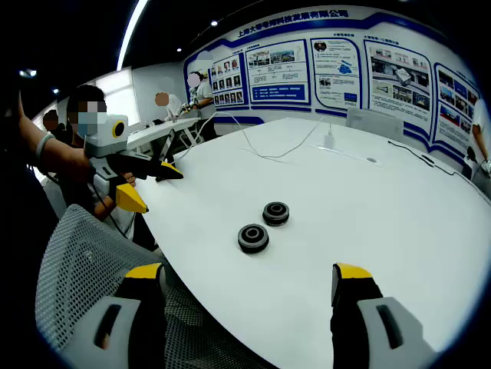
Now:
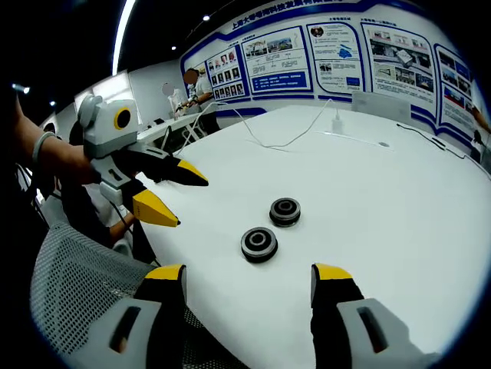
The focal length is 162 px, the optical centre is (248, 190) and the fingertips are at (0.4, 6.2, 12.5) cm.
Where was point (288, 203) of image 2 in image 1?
[279, 206]
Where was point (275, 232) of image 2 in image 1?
[267, 229]
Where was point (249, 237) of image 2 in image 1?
[245, 231]
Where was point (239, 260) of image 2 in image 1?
[235, 250]
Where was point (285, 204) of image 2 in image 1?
[276, 207]
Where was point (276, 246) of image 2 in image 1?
[267, 240]
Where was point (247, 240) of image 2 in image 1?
[243, 233]
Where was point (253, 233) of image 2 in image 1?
[249, 228]
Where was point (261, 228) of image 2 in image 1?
[255, 225]
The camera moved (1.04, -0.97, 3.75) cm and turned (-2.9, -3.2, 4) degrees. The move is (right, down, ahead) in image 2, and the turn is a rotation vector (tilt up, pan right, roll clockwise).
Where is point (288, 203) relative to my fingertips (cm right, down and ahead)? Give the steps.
Match in image 1: (279, 206)
Lens distortion: small
Without the rotation = (279, 206) rotated by (2.9, 3.2, -4) degrees = (289, 195)
Disparity in y = 195 - 203 = -8 px, too small to triangulate
Estimated depth ≈ 22.3 cm
Right of the camera ≈ 5.7 cm
Down from the camera ≈ 1.9 cm
Offset = (right, down, depth) - fingertips = (5.7, 1.9, 22.3) - (0.4, 6.2, 12.5) = (5.3, -4.3, 9.8) cm
Between the fingers? no
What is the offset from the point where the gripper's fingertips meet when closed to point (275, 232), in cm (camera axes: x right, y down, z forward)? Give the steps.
Match in image 1: (267, 229)
Lens distortion: small
Without the rotation = (267, 229) rotated by (2.9, 3.2, -4) degrees = (278, 219)
Disparity in y = 219 - 232 = -13 px
Pixels from centre = 219 - 190 = 29 px
Depth = (focal length * move down - pixels from centre * move ahead) / disparity = (162 * (-0.97) - 29 * 3.75) / (-13) = (-157.14 - 108.75) / (-13) = -265.89 / (-13) = 20.5 cm
Right of the camera ≈ 3.6 cm
Down from the camera ≈ 5.6 cm
Offset = (right, down, depth) - fingertips = (3.6, 5.6, 20.5) - (0.4, 6.2, 12.5) = (3.2, -0.6, 8.0) cm
Between the fingers? no
